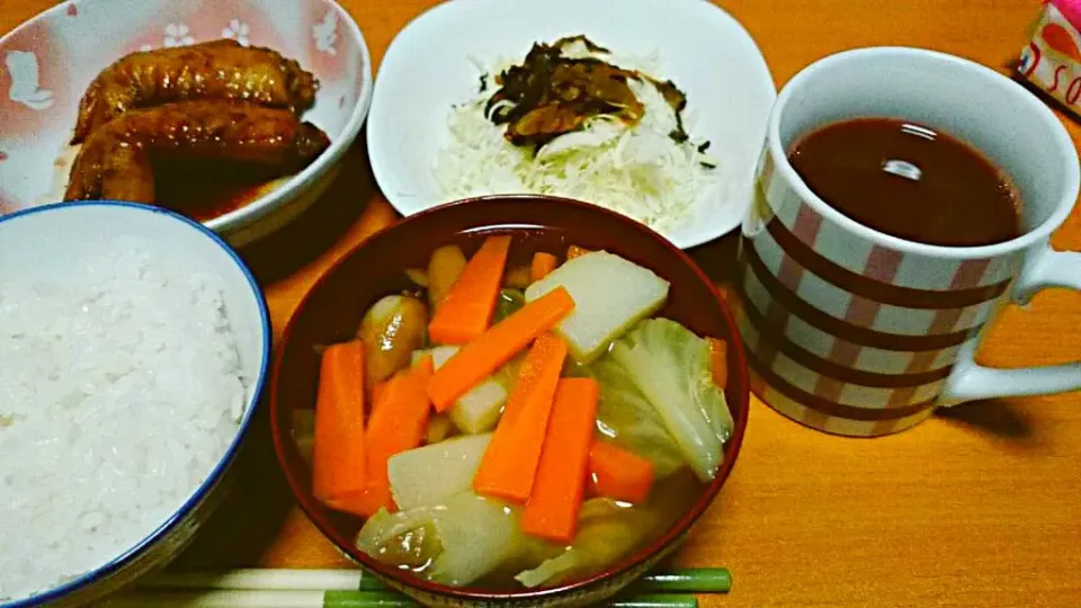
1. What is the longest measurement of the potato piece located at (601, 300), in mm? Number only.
38
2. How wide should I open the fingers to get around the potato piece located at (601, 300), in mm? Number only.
24
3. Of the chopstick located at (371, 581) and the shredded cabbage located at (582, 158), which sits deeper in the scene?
shredded cabbage
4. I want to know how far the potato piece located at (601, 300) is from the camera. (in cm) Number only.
35.6
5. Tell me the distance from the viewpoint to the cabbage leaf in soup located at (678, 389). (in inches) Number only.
13.5
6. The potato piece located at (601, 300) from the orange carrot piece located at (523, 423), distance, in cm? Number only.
4.5
